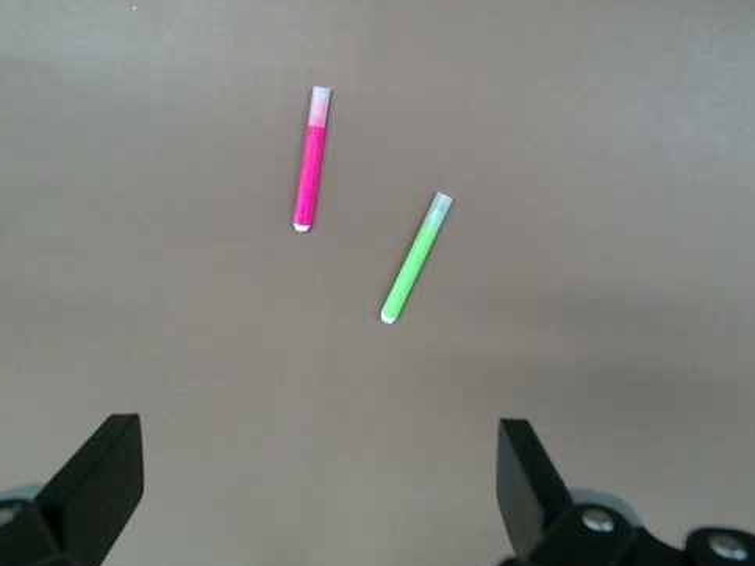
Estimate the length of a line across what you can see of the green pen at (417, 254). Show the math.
True size ≈ 13.4 cm
Edge pixels: (385, 322), (446, 194)
Apparent size = √((446 − 385)² + (322 − 194)²) = 142 px
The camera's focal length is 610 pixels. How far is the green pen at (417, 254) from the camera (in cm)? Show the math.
Distance = focal length × true size / apparent size = 610 × 13.4 / 142 = 57.6 cm
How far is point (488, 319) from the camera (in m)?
0.576
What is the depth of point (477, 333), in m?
0.578
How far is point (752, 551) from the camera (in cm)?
9.4
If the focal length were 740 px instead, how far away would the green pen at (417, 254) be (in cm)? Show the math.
Distance = focal length × true size / apparent size = 740 × 13.4 / 142 = 69.8 cm
